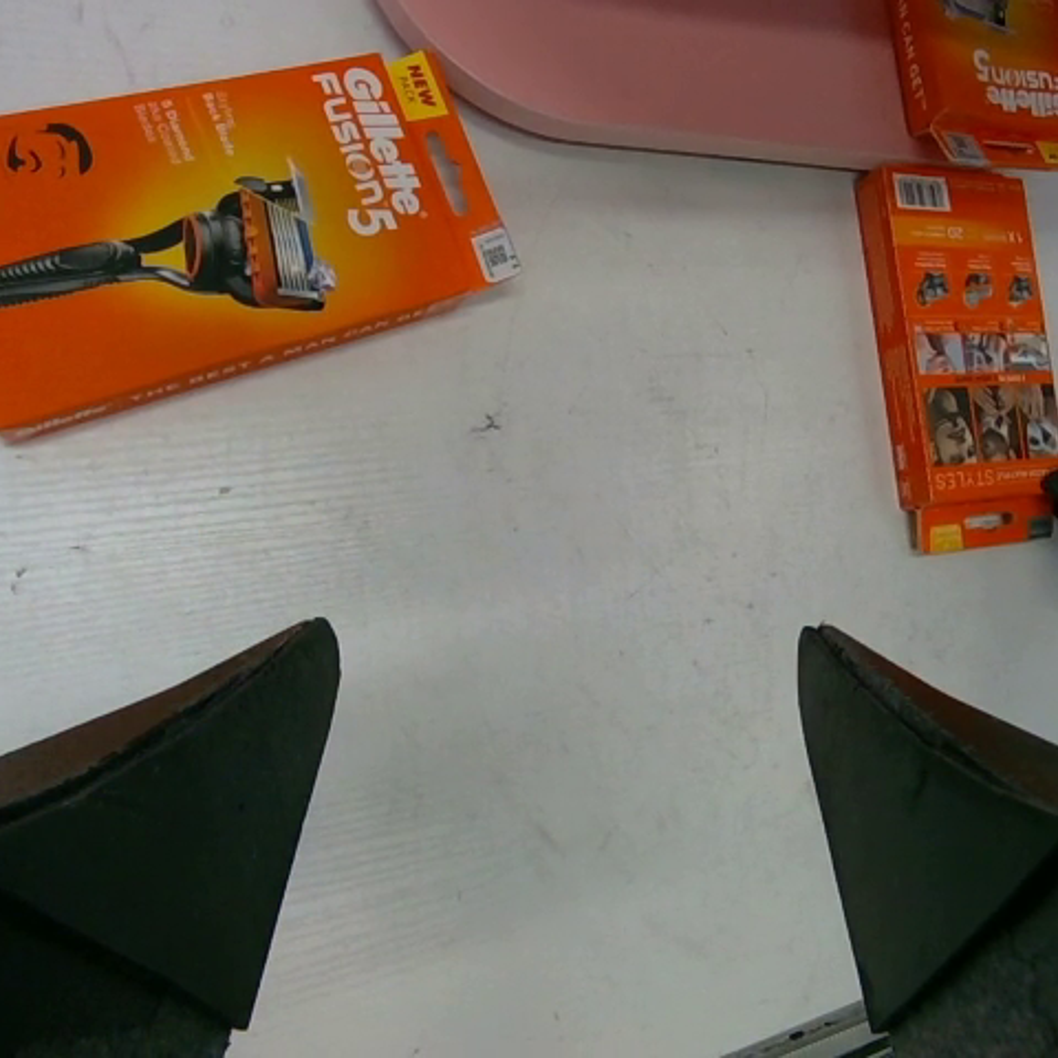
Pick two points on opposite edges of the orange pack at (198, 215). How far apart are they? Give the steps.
True size ≈ 10.2 cm
Edge pixels: (165, 90), (241, 371)
Size in pixels = √((241 − 165)² + (371 − 90)²) = 291 px
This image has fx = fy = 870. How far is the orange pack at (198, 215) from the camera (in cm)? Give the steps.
Distance from the camera = focal length × true size / size in pixels = 870 × 10.2 / 291 = 30.5 cm
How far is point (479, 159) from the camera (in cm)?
37.5
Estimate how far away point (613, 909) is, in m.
0.366
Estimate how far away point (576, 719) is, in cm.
36.8
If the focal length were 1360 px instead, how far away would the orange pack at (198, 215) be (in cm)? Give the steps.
Distance from the camera = focal length × true size / size in pixels = 1360 × 10.2 / 291 = 47.7 cm
